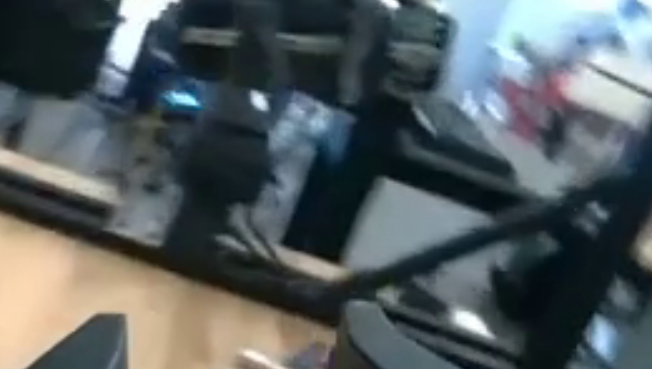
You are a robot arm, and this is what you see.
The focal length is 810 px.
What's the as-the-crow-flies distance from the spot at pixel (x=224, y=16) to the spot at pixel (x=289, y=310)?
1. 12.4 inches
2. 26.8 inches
1.
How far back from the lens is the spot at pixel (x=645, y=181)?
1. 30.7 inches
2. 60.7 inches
1.
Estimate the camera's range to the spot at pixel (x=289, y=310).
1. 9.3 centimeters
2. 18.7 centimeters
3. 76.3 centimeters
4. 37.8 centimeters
3.
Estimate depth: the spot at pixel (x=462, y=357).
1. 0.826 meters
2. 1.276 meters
1.
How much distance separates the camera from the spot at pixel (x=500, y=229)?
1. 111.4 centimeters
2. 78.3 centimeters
2.
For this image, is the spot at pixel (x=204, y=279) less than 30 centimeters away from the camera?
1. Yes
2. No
2.
